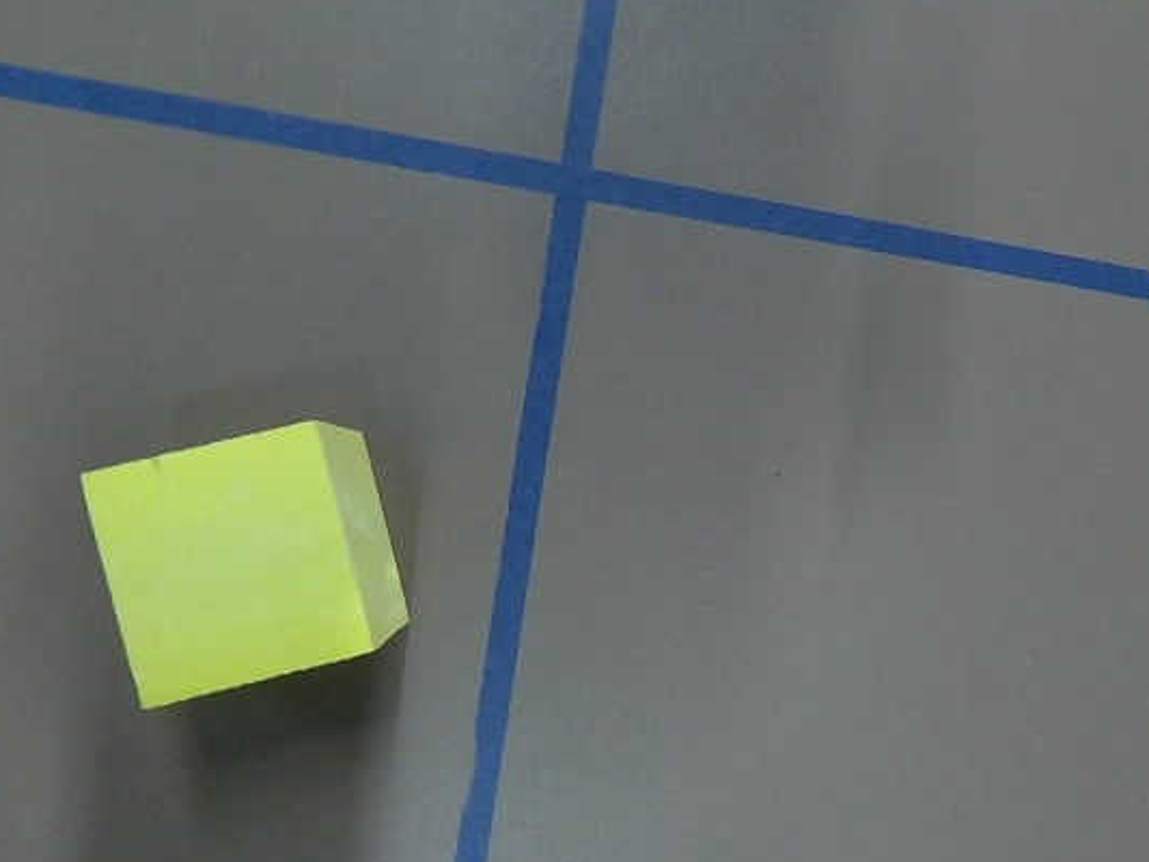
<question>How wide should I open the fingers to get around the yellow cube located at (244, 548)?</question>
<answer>Best guess: 7.6 centimetres.</answer>
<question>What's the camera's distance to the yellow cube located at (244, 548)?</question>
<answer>Approximately 25.5 centimetres.</answer>
